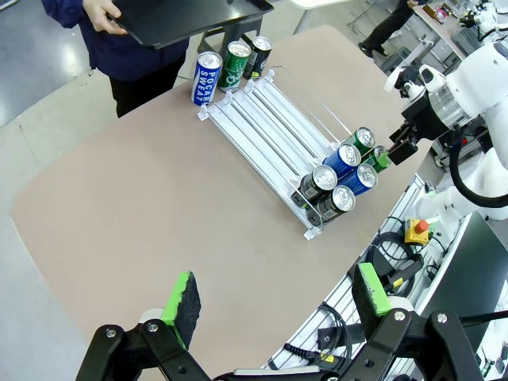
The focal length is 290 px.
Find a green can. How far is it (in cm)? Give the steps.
Position in the image: (362, 139)
Endpoints: (354, 132), (371, 148)
Apparent span = √((371 − 354)² + (148 − 132)²) = 23 px
Physical span ≈ 4.9 cm
Depth = focal length × physical span / apparent span = 290 × 4.9 / 23 = 61.8 cm
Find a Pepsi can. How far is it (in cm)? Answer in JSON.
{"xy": [207, 75], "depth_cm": 56.3}
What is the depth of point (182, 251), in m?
0.533
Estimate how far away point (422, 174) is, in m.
2.099
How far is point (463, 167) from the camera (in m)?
1.885
